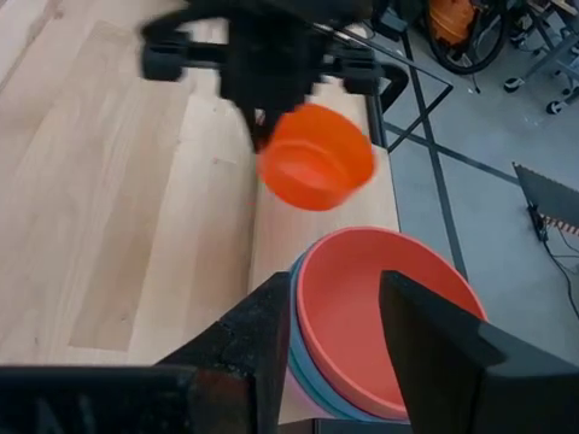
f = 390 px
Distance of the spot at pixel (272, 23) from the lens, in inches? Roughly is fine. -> Approximately 11 inches.
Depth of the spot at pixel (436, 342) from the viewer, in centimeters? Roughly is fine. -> Maybe 7 centimeters.
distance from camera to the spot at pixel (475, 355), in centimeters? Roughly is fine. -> Around 6 centimeters.
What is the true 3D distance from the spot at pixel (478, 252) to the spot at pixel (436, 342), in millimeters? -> I'd say 2184 millimeters.
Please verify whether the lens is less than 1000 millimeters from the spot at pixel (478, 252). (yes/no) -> No.
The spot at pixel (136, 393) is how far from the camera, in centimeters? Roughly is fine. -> Maybe 3 centimeters.
